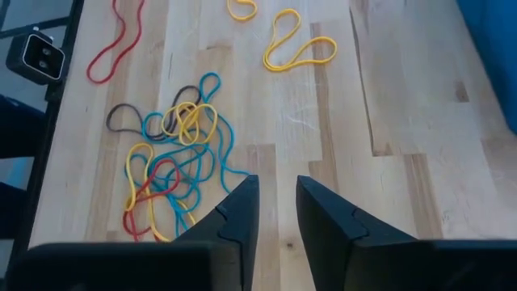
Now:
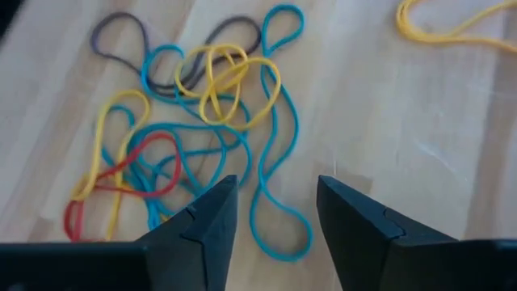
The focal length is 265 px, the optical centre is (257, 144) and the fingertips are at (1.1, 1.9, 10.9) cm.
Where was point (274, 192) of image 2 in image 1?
[229, 167]
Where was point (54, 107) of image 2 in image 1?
[96, 169]
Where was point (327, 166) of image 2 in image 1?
[252, 145]
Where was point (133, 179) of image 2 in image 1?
[155, 188]
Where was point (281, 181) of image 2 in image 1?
[231, 160]
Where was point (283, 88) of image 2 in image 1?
[219, 115]
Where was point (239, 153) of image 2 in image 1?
[207, 154]
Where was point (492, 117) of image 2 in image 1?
[319, 96]
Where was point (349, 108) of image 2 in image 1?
[254, 113]
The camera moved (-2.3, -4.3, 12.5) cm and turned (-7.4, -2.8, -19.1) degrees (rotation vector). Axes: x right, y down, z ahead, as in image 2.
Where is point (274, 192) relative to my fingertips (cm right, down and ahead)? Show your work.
Same point in image 1: (229, 167)
Lens distortion: small
Without the rotation = (229, 167) rotated by (7.4, 2.8, 19.1) degrees = (242, 125)
Parallax in y = 125 - 192 = -67 px
Pixels from centre = 125 - 144 = -19 px
Depth = (focal length × move down - pixels from centre × move ahead) / parallax = (265 × (-4.3) - (-19) × 12.5) / (-67) = (-1139.5 - (-237.5)) / (-67) = -902 / (-67) = 13.5 cm
Right of the camera = (x - centre x) × depth / focal length = (274 - 257) × 13.5 / 265 = 0.9 cm
Down from the camera = (y - centre y) × depth / focal length = (192 - 144) × 13.5 / 265 = 2.4 cm
From the fingertips = (right, down, depth) - fingertips = (0.9, 2.4, 13.5) - (1.1, 1.9, 10.9) = (-0.2, 0.5, 2.6) cm
Between the fingers? no
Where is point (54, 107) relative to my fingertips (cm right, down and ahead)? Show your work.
Same point in image 1: (96, 169)
Lens distortion: small
Without the rotation = (96, 169) rotated by (7.4, 2.8, 19.1) degrees = (118, 84)
Parallax in x = 118 - 54 = 64 px
Pixels from centre = 118 - 257 = -139 px
Depth = (focal length × move right - pixels from centre × move ahead) / parallax = (265 × (-2.3) - (-139) × 12.5) / 64 = (-609.5 - (-1737.5)) / 64 = 1128 / 64 = 17.6 cm
Right of the camera = (x - centre x) × depth / focal length = (54 - 257) × 17.6 / 265 = -13.5 cm
Down from the camera = (y - centre y) × depth / focal length = (107 - 144) × 17.6 / 265 = -2.5 cm
From the fingertips = (right, down, depth) - fingertips = (-13.5, -2.5, 17.6) - (1.1, 1.9, 10.9) = (-14.6, -4.4, 6.7) cm
Between the fingers? no
